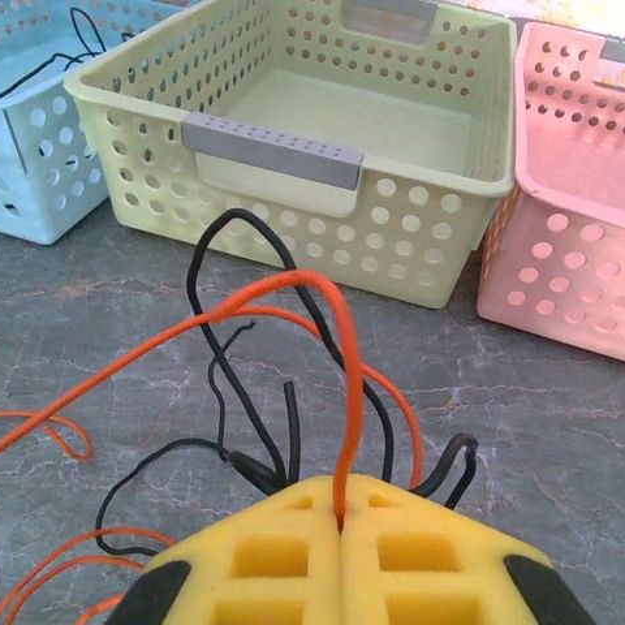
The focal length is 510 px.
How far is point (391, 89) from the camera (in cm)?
45.9
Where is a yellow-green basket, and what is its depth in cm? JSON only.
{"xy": [337, 116], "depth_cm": 42.0}
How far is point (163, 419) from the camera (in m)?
0.210
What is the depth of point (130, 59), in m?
0.268
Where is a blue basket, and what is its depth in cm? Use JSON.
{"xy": [7, 163], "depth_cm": 23.3}
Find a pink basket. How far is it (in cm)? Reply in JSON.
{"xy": [617, 253], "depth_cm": 21.2}
